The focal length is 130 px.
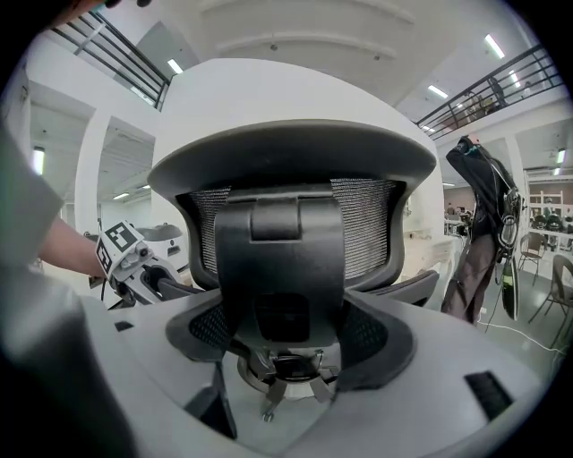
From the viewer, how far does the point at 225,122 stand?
1169mm

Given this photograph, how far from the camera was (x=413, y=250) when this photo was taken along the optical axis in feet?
2.820

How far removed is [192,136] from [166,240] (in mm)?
1182

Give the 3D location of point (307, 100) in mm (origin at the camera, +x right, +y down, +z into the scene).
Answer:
(207, -1329, 1137)

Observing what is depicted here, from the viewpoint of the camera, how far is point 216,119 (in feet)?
3.835

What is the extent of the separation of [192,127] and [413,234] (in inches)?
107.50

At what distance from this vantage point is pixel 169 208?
127.2 centimetres

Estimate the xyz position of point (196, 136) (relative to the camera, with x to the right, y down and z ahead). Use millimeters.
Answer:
(-1038, -1000, 1194)

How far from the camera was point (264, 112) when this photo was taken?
3.774 feet

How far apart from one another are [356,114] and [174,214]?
7.753 ft

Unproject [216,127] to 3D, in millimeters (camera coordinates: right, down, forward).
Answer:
(-782, -1056, 1177)

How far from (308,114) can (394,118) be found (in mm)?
1184

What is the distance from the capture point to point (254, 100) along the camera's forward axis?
1140 millimetres

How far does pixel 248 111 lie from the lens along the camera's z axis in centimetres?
115.2

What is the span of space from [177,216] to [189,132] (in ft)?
3.254

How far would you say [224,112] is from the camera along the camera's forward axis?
3.802 feet

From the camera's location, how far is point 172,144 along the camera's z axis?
3.996 feet
